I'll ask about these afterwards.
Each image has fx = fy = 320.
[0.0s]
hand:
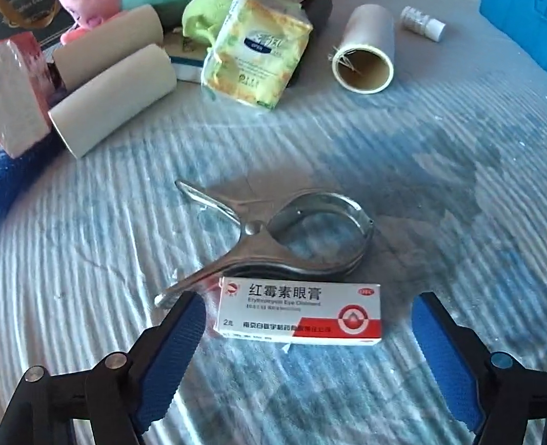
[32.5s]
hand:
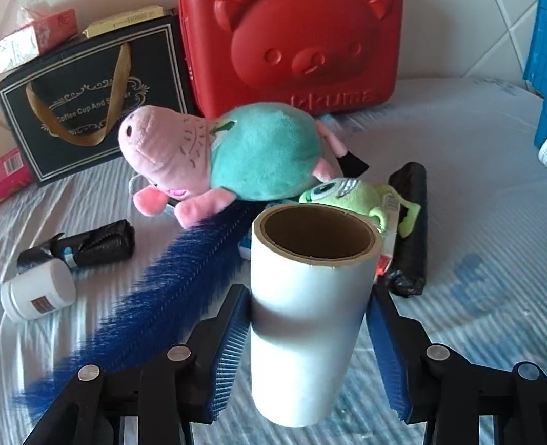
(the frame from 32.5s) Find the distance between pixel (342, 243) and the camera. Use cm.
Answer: 12.2 centimetres
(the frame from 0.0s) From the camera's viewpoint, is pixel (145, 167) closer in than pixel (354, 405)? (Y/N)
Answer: N
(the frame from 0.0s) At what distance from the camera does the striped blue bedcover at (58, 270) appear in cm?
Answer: 16.8 centimetres
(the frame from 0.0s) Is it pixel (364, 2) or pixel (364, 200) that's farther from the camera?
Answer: pixel (364, 2)
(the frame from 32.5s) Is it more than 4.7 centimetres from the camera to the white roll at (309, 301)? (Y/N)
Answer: Y
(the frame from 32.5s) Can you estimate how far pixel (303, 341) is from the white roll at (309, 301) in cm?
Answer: 1.8 centimetres
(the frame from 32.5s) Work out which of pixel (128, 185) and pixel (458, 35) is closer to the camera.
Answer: pixel (128, 185)
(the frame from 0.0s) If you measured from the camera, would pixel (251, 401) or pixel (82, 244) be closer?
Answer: pixel (251, 401)
